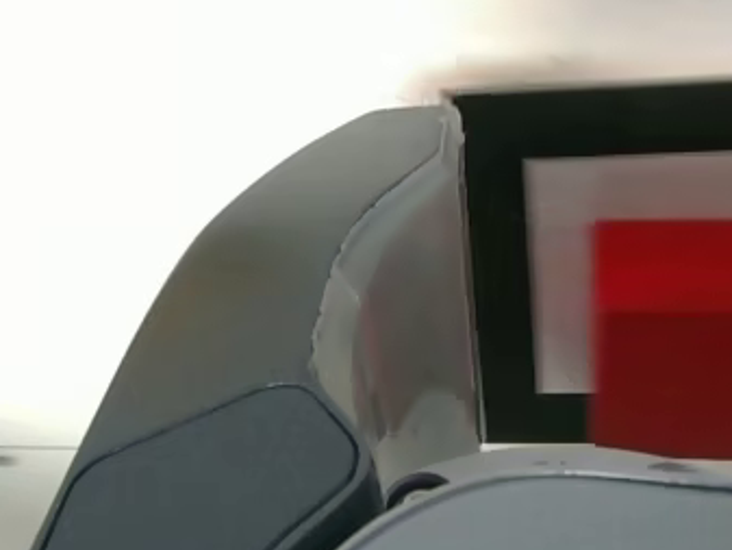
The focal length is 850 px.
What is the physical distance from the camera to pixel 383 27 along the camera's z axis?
0.188 m

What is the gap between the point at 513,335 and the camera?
0.742 feet

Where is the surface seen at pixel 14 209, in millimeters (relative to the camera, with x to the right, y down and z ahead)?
(-93, -18, 235)

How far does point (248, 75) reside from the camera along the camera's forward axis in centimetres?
20.0

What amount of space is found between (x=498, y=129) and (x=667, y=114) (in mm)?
39

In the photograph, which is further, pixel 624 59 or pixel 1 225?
pixel 1 225

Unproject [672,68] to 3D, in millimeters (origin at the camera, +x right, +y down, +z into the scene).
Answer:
(68, -46, 179)

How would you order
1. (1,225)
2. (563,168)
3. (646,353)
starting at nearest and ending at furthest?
(646,353)
(563,168)
(1,225)

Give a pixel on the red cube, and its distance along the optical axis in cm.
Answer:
[696, 331], 17.1 cm

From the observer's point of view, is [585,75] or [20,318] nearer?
[585,75]

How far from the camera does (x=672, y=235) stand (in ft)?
0.634

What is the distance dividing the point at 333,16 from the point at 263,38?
18mm

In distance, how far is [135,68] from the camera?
20.5cm

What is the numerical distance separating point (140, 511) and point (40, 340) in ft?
0.667

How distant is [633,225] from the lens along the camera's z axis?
0.658 feet

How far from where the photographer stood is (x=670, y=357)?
0.176m

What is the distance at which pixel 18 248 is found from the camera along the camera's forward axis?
242 mm

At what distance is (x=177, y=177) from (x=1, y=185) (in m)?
0.050
